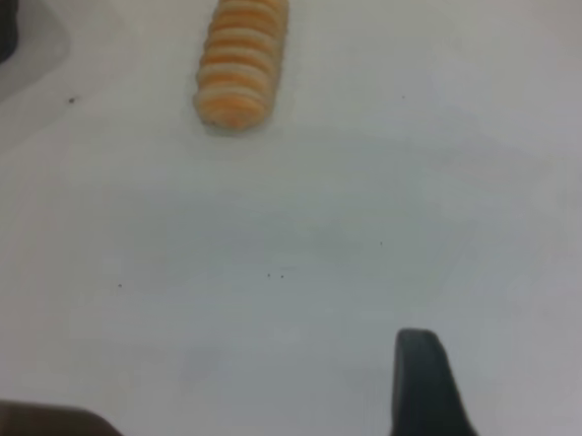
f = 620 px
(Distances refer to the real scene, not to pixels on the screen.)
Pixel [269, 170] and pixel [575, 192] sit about 9.4 inches from each other.
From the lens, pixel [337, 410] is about 16.0 inches away.
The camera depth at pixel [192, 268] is 17.7 inches.
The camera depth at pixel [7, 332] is 16.8 inches.
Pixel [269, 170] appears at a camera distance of 19.3 inches.
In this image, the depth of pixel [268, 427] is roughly 15.8 inches.
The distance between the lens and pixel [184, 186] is 19.0 inches.
